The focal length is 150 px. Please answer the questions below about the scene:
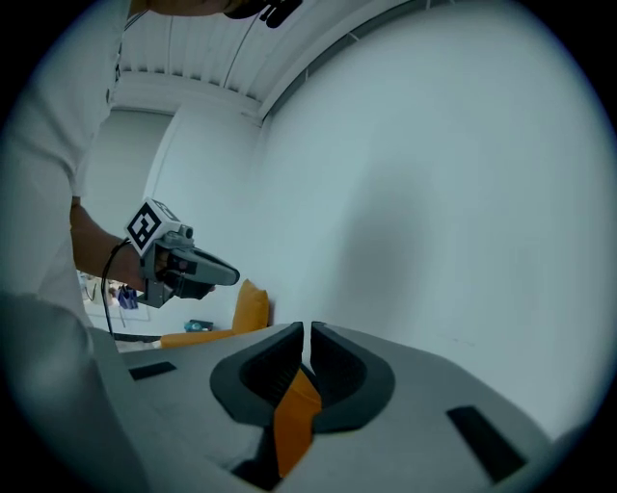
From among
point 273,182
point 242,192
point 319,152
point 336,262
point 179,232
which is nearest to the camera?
point 179,232

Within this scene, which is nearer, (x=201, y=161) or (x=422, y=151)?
(x=422, y=151)

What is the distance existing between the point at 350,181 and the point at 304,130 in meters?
0.671

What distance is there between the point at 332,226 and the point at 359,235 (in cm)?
13.0

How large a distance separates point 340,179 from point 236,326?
114.7 centimetres

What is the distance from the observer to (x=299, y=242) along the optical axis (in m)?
0.720

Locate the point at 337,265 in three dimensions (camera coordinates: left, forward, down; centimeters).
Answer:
(-10.5, 51.5, 6.2)

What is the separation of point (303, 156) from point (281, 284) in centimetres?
77.5

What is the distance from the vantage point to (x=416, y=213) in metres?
0.322

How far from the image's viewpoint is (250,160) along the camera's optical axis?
1544 mm

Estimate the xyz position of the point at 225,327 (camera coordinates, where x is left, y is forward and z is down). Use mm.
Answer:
(943, 1388, 899)

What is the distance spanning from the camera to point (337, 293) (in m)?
0.499

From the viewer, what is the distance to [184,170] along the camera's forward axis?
1.118 meters

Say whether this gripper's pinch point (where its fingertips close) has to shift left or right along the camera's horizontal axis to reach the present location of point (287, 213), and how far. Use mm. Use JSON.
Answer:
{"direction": "left", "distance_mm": 117}

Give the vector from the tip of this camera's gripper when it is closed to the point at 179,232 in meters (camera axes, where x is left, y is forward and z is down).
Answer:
(0.205, 0.086, -0.079)

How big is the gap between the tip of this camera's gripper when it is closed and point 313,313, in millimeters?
526

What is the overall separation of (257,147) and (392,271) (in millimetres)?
1942

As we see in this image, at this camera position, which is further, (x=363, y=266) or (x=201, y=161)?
(x=201, y=161)

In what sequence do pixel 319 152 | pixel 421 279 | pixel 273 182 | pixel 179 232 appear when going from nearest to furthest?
1. pixel 179 232
2. pixel 421 279
3. pixel 319 152
4. pixel 273 182

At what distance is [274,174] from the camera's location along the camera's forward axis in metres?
1.090

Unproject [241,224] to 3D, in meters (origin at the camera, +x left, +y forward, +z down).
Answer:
(0.759, 1.543, -0.264)

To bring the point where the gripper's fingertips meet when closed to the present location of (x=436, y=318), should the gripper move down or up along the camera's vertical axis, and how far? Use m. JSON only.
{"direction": "down", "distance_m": 0.111}

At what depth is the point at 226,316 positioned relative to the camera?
1404 mm

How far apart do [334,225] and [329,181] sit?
0.212m

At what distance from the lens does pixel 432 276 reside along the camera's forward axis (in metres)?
0.280

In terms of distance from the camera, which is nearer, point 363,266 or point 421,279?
point 421,279

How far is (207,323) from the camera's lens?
1.276 m
